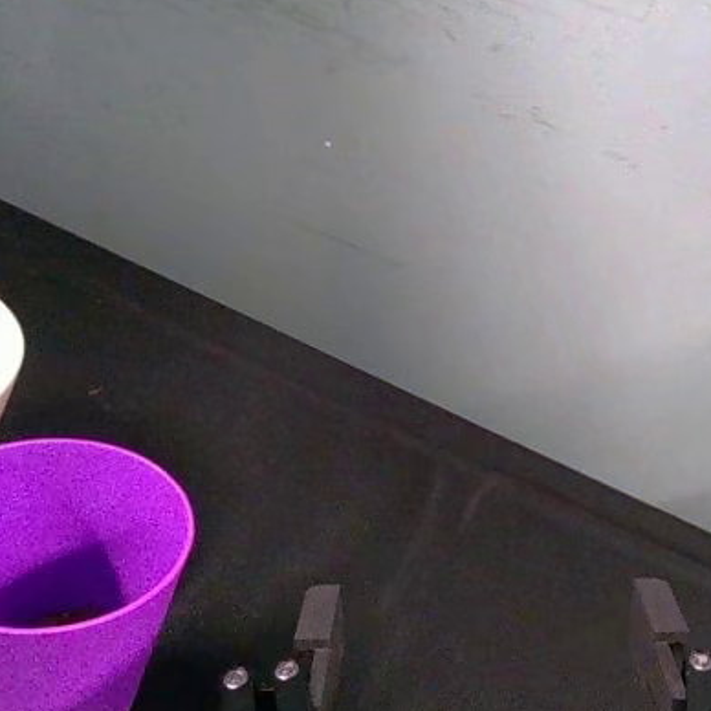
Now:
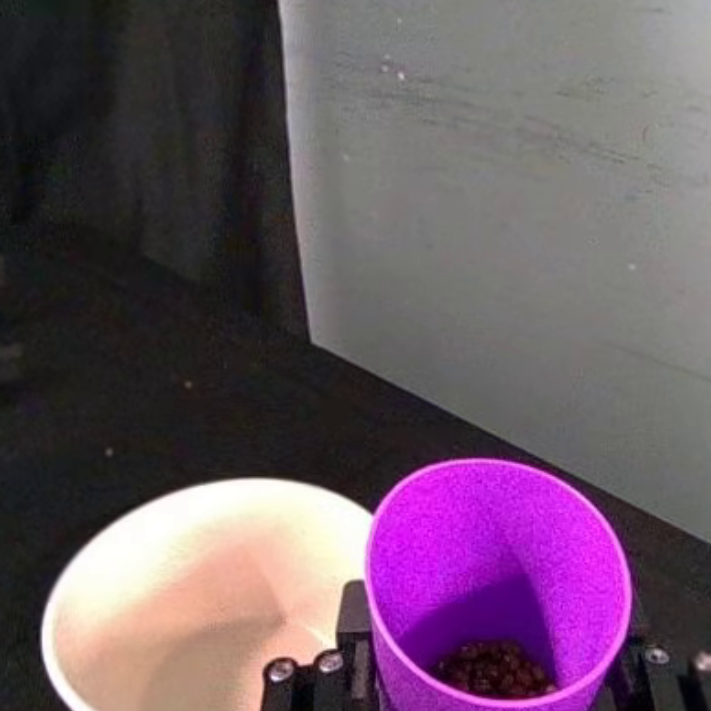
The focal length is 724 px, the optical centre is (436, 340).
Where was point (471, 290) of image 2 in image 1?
[154, 160]
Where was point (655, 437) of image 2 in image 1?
[341, 322]
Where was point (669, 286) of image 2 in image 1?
[362, 167]
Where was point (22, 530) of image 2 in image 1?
out of view
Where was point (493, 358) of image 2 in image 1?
[177, 238]
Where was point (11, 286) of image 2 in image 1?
out of view
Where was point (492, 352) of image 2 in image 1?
[175, 232]
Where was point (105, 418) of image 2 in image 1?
out of view
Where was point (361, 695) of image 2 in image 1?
on the gripper
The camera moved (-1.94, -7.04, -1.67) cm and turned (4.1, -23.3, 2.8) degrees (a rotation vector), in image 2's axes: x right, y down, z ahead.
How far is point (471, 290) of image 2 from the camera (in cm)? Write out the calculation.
In image 1: (154, 160)
Lens distortion: small
Corrected for the turn = (154, 160) rotated by (-4.1, 23.3, -2.8) degrees = (457, 231)
Disparity in y = 231 - 290 = -59 px
Pixels from centre = 231 - 340 = -109 px
Depth = (focal length * move down - pixels from centre * move ahead) / disparity = (724 * (-7.04) - (-109) * (-1.67)) / (-59) = (-5096.96 - 182.03) / (-59) = -5278.99 / (-59) = 89.5 cm
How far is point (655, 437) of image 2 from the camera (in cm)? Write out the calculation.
In image 1: (341, 322)
Lens distortion: small
Corrected for the turn = (341, 322) rotated by (-4.1, 23.3, -2.8) degrees = (642, 372)
Disparity in y = 372 - 437 = -65 px
Pixels from centre = 372 - 340 = 32 px
Depth = (focal length * move down - pixels from centre * move ahead) / disparity = (724 * (-7.04) - 32 * (-1.67)) / (-65) = (-5096.96 - (-53.44)) / (-65) = -5043.52 / (-65) = 77.6 cm
